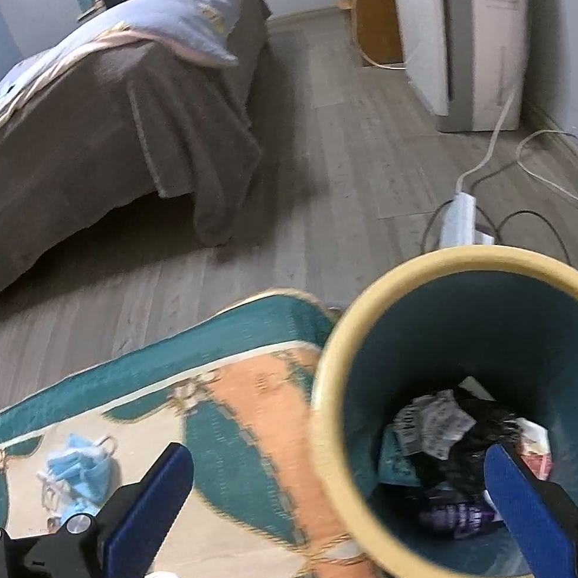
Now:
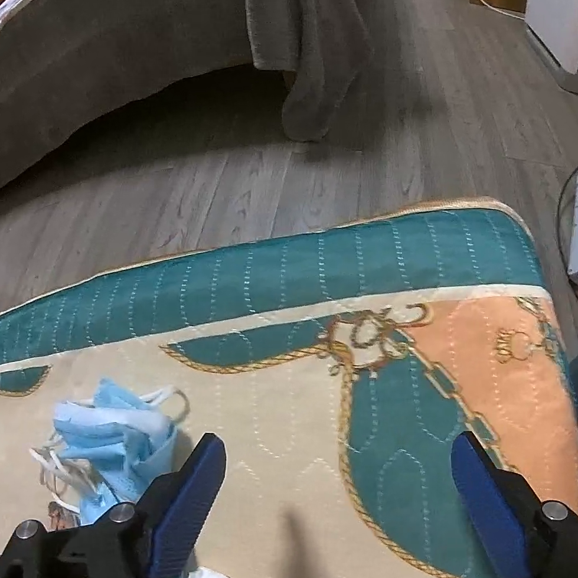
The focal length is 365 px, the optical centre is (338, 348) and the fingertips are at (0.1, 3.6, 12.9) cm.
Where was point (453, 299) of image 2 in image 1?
[234, 362]
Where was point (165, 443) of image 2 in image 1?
[101, 461]
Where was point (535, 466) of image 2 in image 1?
[283, 452]
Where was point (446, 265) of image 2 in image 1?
[230, 343]
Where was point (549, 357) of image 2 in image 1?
[294, 384]
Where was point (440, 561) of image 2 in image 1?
[234, 513]
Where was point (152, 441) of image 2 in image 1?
[94, 461]
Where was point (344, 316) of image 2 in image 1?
[178, 383]
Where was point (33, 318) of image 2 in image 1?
[30, 408]
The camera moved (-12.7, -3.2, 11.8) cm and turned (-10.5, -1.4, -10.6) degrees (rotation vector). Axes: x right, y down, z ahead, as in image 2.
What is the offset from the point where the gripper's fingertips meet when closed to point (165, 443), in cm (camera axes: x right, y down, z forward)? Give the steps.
Match in image 1: (101, 461)
Lens distortion: too large to triangulate
Estimated depth ≈ 15.1 cm
Right of the camera ≈ -8.0 cm
Down from the camera ≈ 4.4 cm
Offset = (right, down, depth) − fingertips = (-8.0, 4.4, 15.1) − (0.1, 3.6, 12.9) = (-8.1, 0.8, 2.2) cm
Would the fingertips close on that exact spot? no
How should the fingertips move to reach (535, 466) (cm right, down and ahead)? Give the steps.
Match in image 1: (283, 452)
Lens distortion: too large to triangulate
Estimated depth ≈ 13.7 cm
Right of the camera ≈ 8.7 cm
Down from the camera ≈ 5.2 cm
Offset = (right, down, depth) − fingertips = (8.7, 5.2, 13.7) − (0.1, 3.6, 12.9) = (8.6, 1.6, 0.8) cm
Would the fingertips close on that exact spot? no
